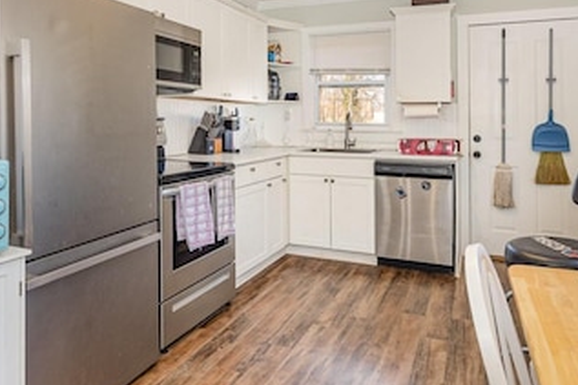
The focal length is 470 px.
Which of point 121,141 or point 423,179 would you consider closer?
point 121,141

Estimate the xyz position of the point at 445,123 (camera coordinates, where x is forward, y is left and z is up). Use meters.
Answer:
(4.15, -1.42, 0.65)

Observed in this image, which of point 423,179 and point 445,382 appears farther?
point 423,179

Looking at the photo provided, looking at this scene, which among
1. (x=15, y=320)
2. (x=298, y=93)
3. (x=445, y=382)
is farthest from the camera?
(x=298, y=93)

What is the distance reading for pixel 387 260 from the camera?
3916 mm

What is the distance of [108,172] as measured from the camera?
1963 mm

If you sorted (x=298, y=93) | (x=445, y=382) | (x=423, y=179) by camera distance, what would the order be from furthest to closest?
(x=298, y=93)
(x=423, y=179)
(x=445, y=382)

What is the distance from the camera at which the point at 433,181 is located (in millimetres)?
3653

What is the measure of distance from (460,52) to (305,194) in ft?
6.07

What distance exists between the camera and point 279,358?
2517 millimetres

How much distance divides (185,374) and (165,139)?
1549mm

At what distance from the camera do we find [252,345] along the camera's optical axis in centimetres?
264

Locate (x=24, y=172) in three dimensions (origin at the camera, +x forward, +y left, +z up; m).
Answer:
(1.61, 0.90, 0.08)

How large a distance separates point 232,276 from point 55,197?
4.98 feet

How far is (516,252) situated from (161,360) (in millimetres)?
1863

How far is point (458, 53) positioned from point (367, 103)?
0.94m

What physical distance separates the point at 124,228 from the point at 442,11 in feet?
10.2

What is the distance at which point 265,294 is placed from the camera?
3352mm

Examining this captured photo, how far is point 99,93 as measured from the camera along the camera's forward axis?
6.16ft

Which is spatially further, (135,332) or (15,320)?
(135,332)

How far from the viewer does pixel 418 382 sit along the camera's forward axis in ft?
7.56

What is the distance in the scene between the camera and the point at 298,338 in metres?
2.73

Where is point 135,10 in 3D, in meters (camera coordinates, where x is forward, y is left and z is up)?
(2.01, 0.69, 0.83)
